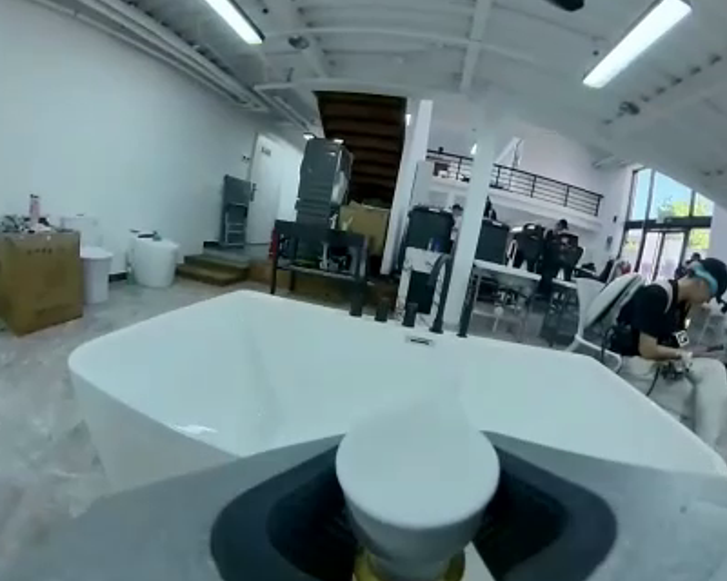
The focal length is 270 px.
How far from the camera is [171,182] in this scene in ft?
10.289

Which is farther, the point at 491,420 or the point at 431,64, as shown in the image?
the point at 431,64

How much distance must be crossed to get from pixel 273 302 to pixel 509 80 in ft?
10.999

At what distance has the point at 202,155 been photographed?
137.23 inches

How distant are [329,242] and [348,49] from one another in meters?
2.271

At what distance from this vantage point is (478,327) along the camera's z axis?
10.037 feet

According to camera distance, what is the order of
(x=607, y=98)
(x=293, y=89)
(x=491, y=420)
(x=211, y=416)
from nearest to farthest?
1. (x=211, y=416)
2. (x=491, y=420)
3. (x=607, y=98)
4. (x=293, y=89)

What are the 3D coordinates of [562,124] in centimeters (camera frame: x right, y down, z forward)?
(234.8, -208.7, 250.1)

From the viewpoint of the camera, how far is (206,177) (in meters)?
3.689

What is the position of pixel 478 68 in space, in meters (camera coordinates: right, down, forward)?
(1.167, -2.468, 2.336)

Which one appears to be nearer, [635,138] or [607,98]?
[607,98]

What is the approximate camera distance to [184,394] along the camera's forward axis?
69.9 cm

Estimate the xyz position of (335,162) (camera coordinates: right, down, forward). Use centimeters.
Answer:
(-39.4, -165.6, 339.8)

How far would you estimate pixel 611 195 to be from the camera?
6.143m

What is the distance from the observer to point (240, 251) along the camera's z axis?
4.410 meters

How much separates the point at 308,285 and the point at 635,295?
3.197m

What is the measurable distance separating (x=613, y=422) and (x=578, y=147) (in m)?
9.283

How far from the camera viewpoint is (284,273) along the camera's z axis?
348.8 centimetres

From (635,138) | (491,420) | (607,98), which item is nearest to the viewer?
(491,420)

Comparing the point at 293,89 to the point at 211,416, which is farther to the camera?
the point at 293,89

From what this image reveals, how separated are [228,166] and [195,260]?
161.4cm

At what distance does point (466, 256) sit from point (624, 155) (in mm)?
2607

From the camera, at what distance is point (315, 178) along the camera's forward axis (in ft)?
11.408
